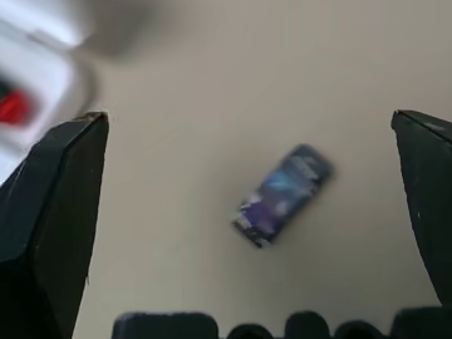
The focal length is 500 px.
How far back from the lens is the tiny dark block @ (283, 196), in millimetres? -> About 187 mm.
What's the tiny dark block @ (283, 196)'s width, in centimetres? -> About 1.9 cm.
